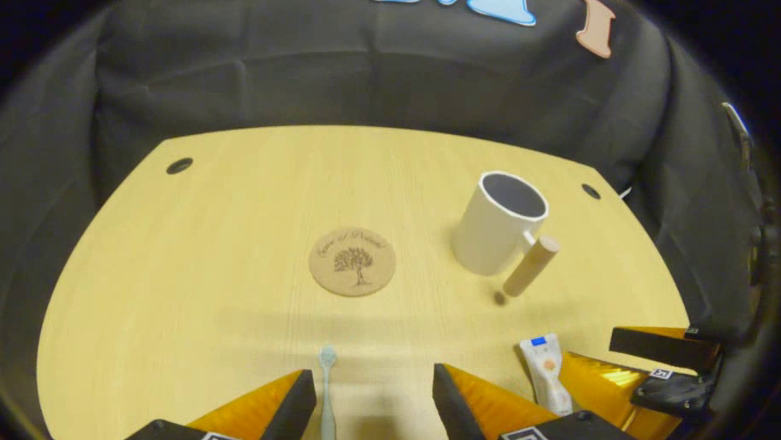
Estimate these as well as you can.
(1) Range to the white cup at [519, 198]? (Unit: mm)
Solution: Approximately 293 millimetres
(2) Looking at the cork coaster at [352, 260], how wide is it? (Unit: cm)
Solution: Approximately 10.3 centimetres
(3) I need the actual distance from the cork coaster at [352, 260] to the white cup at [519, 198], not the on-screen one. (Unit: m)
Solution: Approximately 0.223 metres
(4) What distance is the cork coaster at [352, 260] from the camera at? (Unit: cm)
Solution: Approximately 32.2 centimetres
